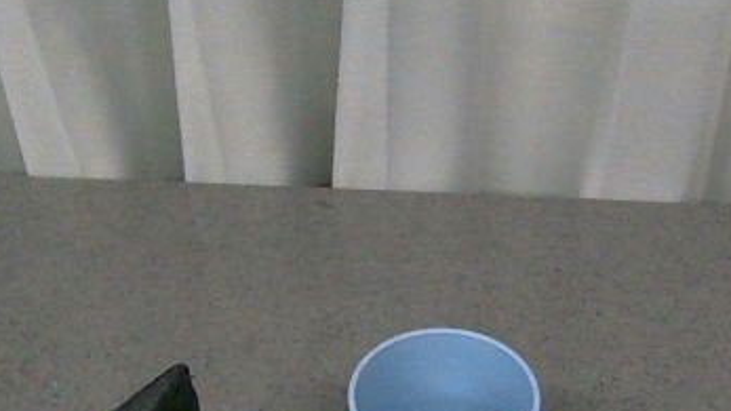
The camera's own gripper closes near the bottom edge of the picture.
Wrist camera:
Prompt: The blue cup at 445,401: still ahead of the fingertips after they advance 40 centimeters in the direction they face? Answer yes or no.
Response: no

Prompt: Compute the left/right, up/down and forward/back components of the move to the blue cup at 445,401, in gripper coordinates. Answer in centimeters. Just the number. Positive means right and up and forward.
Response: [-1.6, -20.1, 22.1]

